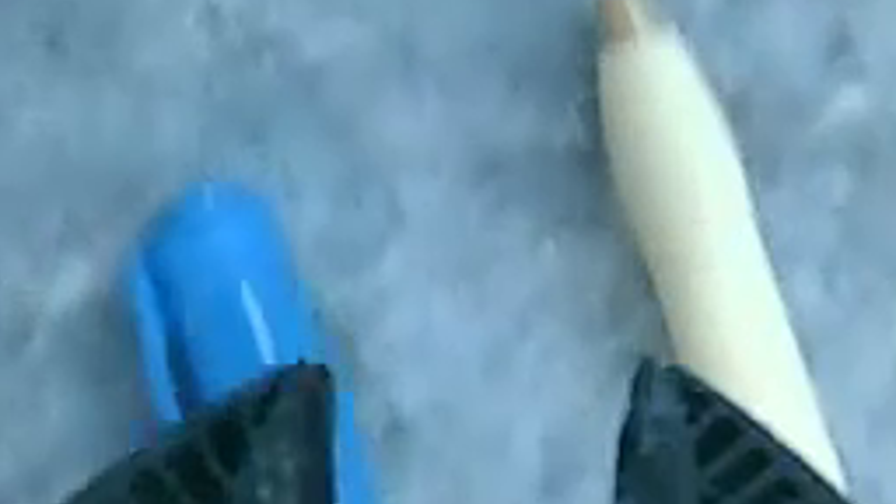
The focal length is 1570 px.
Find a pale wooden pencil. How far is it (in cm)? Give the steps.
Pixel: (698, 211)
Endpoints: (646, 263), (756, 227)
Apparent span = sqrt((756 - 646)**2 + (263 - 227)**2) = 116 px
True span ~ 1.0 cm
Distance from the camera = focal length * true span / apparent span = 1570 * 1.0 / 116 = 13.5 cm
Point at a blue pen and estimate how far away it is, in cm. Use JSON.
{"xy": [243, 341], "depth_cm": 13.9}
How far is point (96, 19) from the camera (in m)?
0.146
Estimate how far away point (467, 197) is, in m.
0.147
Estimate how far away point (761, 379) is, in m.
0.140
